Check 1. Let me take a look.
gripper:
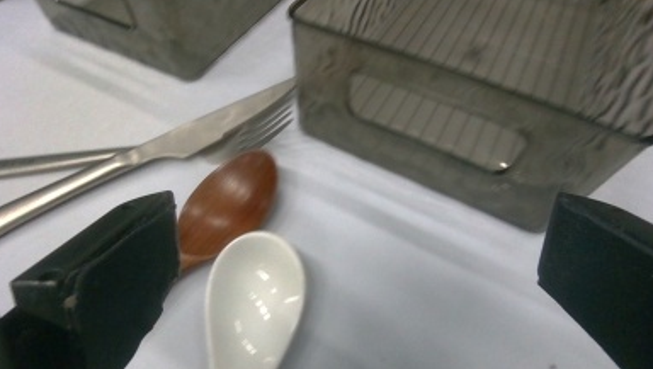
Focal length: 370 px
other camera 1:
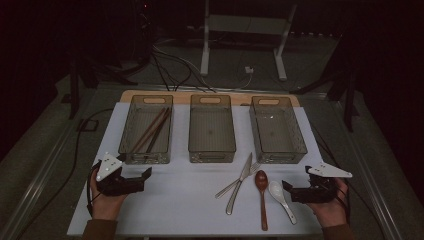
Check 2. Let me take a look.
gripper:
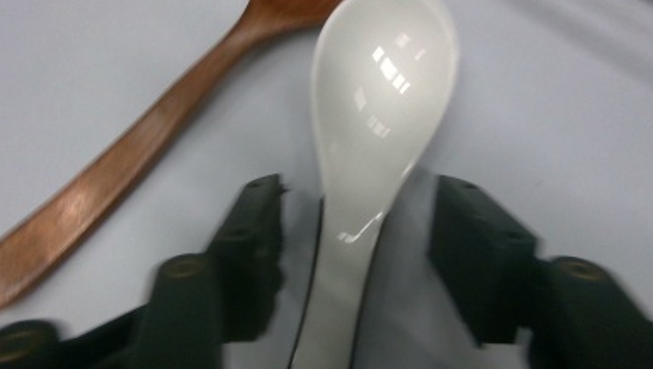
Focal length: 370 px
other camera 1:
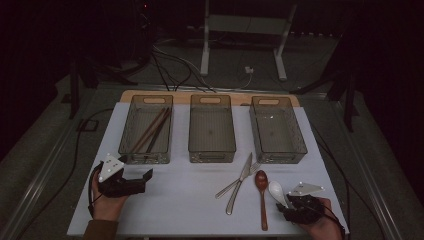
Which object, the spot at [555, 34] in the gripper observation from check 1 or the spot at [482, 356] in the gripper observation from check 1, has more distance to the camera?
The spot at [555, 34] in the gripper observation from check 1.
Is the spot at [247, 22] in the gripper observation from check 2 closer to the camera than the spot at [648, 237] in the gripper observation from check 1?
Nope.
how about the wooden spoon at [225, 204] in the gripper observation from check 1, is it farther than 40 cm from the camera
Nope.
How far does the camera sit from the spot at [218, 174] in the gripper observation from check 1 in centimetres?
Roughly 19.0 cm.
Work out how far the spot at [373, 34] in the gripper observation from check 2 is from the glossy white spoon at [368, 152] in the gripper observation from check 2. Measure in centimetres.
Roughly 3.0 cm.
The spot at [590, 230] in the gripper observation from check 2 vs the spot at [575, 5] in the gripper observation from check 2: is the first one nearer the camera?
Yep.
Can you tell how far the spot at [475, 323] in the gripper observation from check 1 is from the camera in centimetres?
Roughly 16.6 cm.
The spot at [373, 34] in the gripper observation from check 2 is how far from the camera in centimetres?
Roughly 9.5 cm.
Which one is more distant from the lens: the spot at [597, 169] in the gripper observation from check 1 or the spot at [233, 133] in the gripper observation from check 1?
The spot at [233, 133] in the gripper observation from check 1.
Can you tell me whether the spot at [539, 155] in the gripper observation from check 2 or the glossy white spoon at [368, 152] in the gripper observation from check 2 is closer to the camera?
The glossy white spoon at [368, 152] in the gripper observation from check 2.
